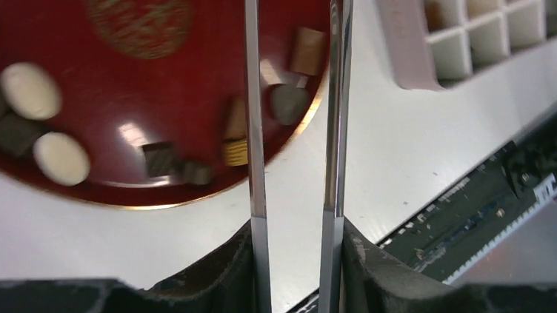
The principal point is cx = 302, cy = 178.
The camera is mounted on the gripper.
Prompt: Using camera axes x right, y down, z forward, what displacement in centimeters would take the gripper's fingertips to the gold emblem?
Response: (-11.9, -13.3, 8.9)

